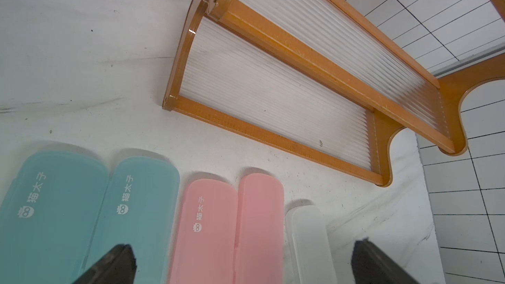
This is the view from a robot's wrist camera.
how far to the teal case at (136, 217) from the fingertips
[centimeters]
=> approx. 19.1 centimeters
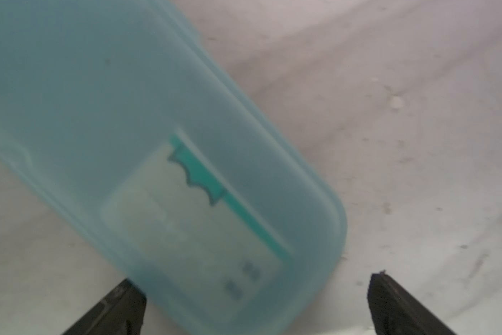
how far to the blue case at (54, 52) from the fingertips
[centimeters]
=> approx. 11.1 centimeters
